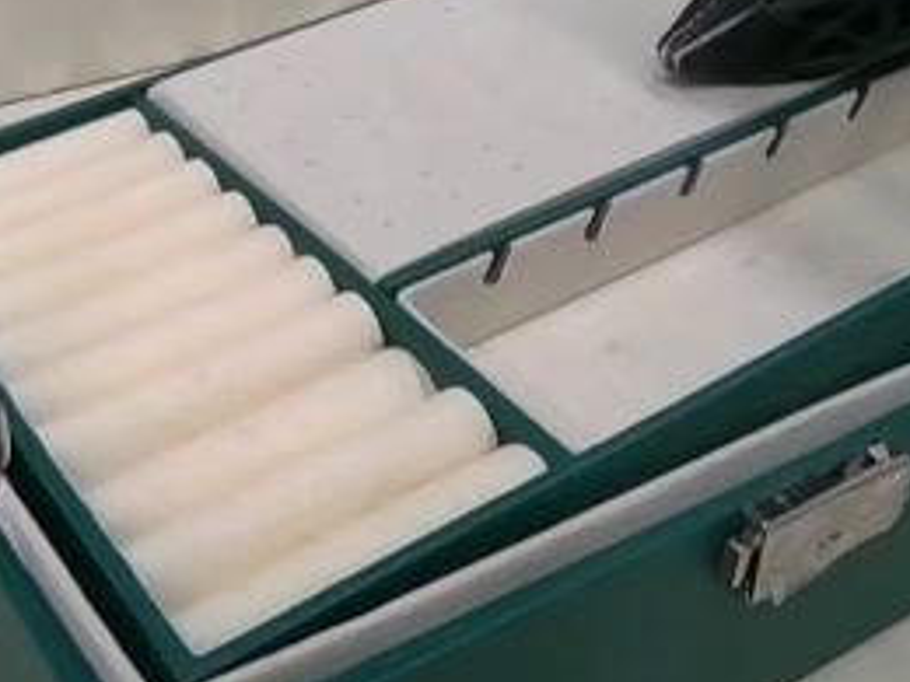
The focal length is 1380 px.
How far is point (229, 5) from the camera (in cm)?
36.5
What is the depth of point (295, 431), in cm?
21.0
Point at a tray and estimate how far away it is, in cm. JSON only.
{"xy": [453, 292], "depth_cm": 24.0}
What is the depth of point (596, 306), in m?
0.251
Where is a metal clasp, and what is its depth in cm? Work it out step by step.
Pixel: (820, 519)
Edge pixels: (729, 583), (908, 459)
Apparent span = sqrt((908 - 729)^2 + (583 - 459)^2) = 218 px
Physical span: about 3.4 cm
Depth = focal length * physical span / apparent span = 1380 * 3.4 / 218 = 21.5 cm
